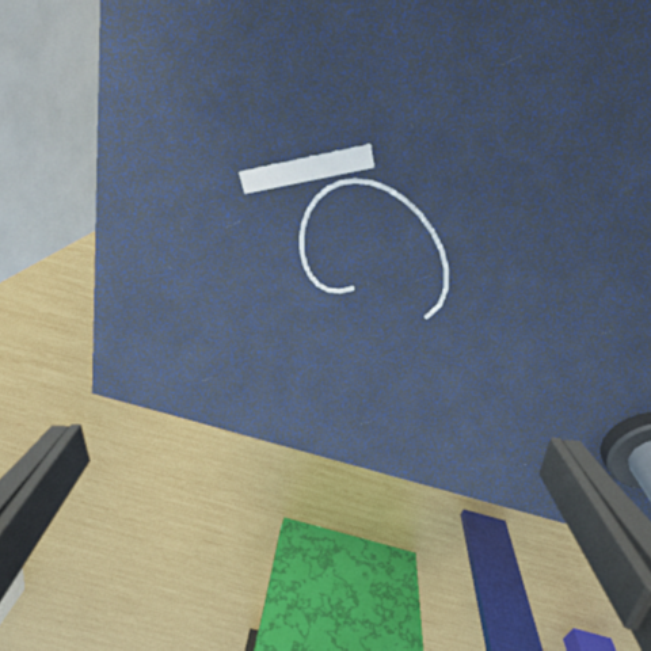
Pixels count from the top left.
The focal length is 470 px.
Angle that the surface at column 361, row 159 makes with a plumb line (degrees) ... 90°
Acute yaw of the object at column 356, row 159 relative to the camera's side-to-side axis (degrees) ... 12°
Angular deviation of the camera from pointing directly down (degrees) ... 29°
